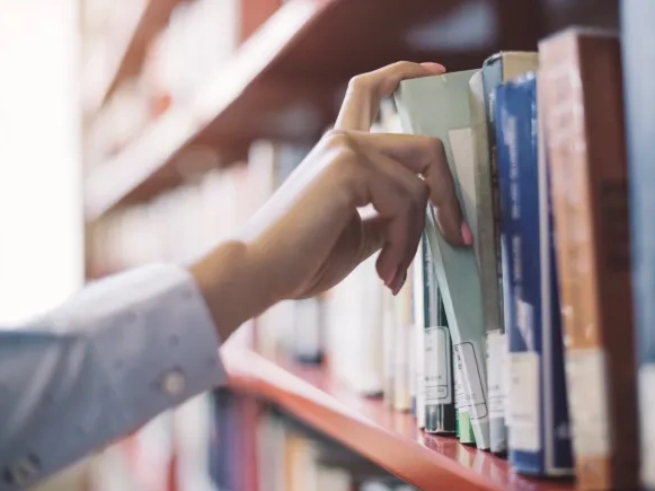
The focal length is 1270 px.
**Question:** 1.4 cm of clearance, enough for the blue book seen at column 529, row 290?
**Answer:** no

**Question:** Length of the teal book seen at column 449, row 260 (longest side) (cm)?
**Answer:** approximately 23.3 cm

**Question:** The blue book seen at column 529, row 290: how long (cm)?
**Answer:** approximately 22.0 cm

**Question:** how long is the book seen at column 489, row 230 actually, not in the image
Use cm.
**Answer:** approximately 23.9 cm

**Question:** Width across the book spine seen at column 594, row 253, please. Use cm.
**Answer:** approximately 3.5 cm

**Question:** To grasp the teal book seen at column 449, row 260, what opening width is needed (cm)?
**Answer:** approximately 3.0 cm

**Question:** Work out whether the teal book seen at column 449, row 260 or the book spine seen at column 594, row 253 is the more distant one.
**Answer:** the teal book

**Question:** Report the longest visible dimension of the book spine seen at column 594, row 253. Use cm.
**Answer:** approximately 23.2 cm

